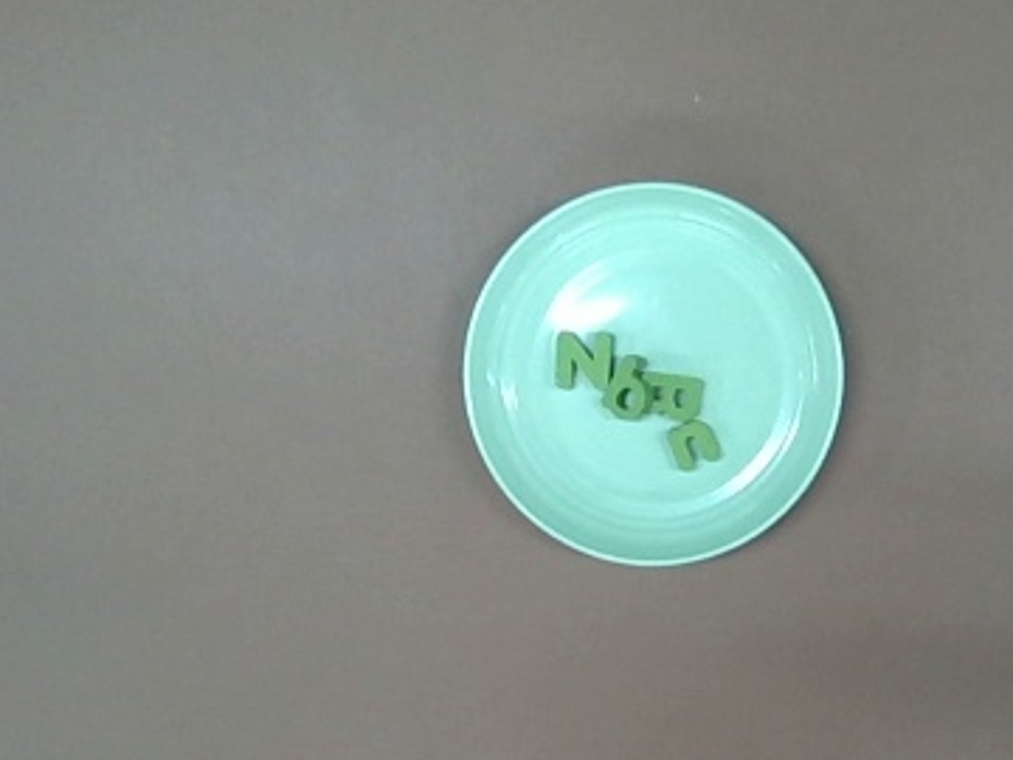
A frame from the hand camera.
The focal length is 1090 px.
the green plate span across = 19.9 centimeters
